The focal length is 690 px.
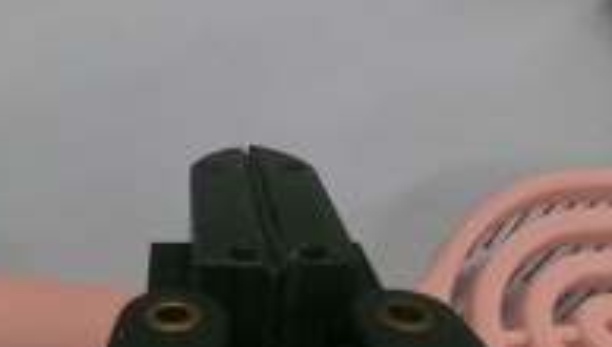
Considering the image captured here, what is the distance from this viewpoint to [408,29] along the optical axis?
241 millimetres

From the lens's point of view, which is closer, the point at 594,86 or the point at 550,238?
the point at 550,238

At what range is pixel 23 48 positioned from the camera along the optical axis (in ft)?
0.688

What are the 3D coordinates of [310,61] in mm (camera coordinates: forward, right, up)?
(226, 1, 36)

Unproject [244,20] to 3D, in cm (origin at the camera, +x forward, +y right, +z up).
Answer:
(23.3, -2.1, 5.2)

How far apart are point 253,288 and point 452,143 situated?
0.479ft

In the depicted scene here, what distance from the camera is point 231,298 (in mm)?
78

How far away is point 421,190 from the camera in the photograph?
20.2 cm

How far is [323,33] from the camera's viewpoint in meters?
0.235

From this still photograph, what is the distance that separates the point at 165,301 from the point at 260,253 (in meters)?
0.014

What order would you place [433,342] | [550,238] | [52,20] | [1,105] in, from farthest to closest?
[52,20]
[1,105]
[550,238]
[433,342]

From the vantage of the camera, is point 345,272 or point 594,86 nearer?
point 345,272

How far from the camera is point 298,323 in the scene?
0.079m

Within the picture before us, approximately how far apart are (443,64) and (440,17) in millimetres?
23

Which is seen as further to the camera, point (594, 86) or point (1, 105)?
point (594, 86)

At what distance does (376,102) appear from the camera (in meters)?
0.220

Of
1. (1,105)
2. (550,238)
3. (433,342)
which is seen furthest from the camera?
(1,105)

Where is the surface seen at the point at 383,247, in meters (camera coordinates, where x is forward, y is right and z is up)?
(0.189, 0.019, -0.020)

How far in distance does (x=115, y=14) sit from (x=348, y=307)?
0.585 ft

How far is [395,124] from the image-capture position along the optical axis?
21.5cm

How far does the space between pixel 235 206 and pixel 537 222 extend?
0.091 metres

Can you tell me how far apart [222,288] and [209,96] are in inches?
5.46

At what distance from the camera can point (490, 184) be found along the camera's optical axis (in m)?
0.208
